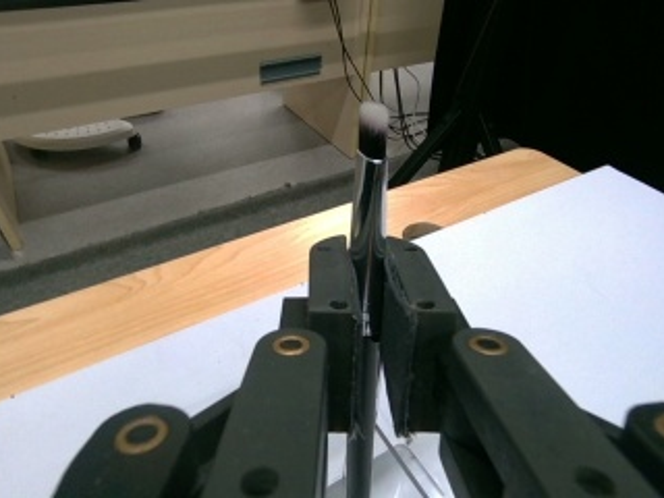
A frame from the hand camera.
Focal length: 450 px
the slim makeup brush located at <368, 196> z distance from camera: 9 centimeters
depth at point <584, 216>: 44 centimeters
point <501, 28> distance to camera: 128 centimeters
viewer distance to point <65, 218>: 139 centimeters
depth gap point <494, 71> vs point <98, 121>: 19 centimeters
